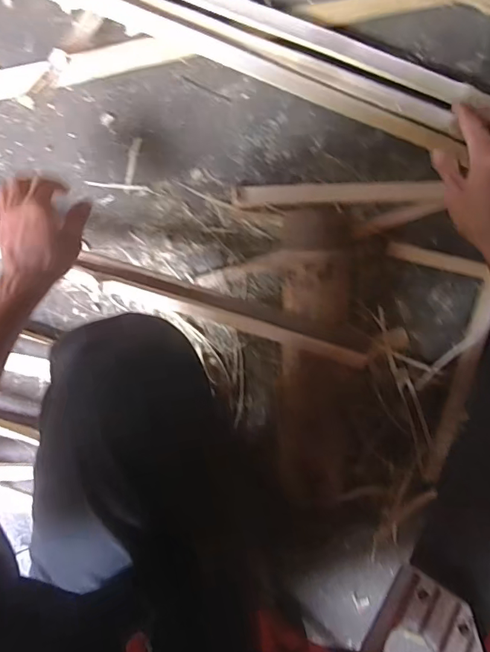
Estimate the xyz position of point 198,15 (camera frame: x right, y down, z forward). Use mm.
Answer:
(-54, -359, 515)

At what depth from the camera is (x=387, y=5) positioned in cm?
52.3

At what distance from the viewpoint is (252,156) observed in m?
0.54

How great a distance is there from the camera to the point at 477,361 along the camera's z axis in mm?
545

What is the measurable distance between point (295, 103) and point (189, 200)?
172 mm

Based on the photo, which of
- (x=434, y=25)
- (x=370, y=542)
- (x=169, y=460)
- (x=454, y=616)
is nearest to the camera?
(x=169, y=460)

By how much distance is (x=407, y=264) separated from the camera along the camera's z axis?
56.0 cm

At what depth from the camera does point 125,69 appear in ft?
1.75

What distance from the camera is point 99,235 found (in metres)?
0.56

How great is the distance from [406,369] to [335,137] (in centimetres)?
30.0

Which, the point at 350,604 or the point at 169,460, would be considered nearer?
the point at 169,460

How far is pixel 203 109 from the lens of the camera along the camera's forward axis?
1.770 ft

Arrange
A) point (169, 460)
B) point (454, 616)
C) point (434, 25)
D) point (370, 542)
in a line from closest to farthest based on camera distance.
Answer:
point (169, 460) → point (454, 616) → point (434, 25) → point (370, 542)

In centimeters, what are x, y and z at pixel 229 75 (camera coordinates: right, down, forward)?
(-1.9, -29.9, 53.2)

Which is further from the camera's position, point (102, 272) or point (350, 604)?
point (350, 604)

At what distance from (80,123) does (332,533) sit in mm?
610

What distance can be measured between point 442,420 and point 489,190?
321 millimetres

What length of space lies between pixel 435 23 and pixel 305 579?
0.72 m

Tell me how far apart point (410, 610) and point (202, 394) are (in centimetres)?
30.3

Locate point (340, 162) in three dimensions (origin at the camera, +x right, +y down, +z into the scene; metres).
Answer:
(0.117, -0.202, 0.549)

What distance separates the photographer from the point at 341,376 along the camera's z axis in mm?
521

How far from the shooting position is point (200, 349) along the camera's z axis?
0.57 meters

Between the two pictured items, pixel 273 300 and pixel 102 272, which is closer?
pixel 102 272
